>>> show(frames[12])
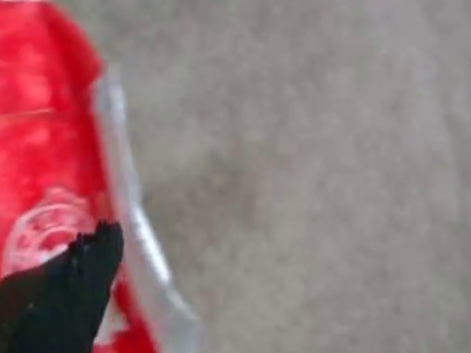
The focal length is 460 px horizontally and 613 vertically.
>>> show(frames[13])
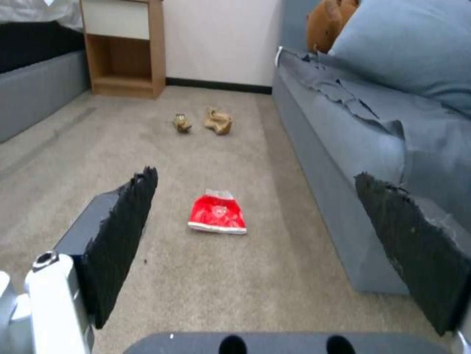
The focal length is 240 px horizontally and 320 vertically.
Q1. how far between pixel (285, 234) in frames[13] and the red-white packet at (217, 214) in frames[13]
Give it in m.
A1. 0.214 m.

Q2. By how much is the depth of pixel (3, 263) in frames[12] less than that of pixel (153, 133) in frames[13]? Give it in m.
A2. 0.988 m.

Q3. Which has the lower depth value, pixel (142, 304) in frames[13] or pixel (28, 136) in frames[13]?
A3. Pixel (142, 304) in frames[13].

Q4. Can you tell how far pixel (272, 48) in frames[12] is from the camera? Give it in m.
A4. 0.326 m.

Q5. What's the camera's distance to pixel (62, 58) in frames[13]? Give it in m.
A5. 1.299 m.

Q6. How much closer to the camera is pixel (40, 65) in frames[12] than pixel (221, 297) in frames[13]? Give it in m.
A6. 0.360 m.

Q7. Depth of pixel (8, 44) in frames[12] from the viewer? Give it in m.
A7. 0.190 m.

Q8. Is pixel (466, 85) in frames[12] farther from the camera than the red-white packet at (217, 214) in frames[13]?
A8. No.

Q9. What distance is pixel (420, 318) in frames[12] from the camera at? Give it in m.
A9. 0.365 m.

